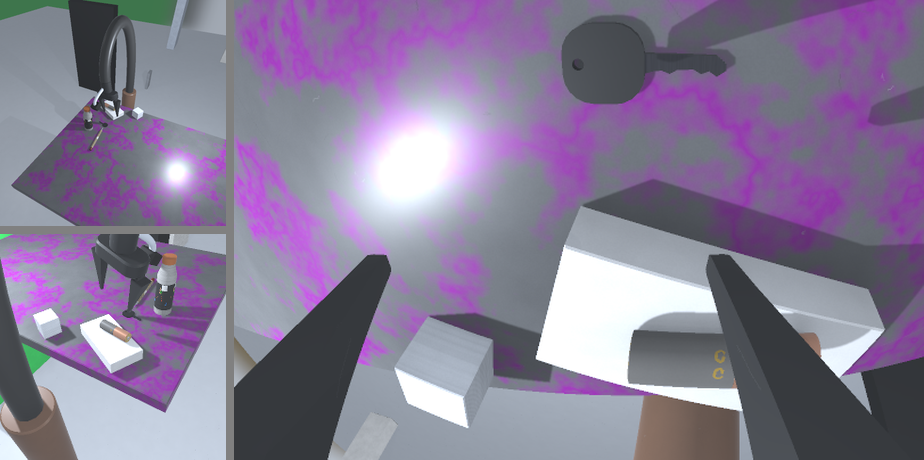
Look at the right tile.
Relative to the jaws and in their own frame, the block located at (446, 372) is 2.4 inches left, 4.5 inches down and 1.5 inches forward.
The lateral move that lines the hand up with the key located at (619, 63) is 0.9 inches right.
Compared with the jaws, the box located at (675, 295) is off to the right.
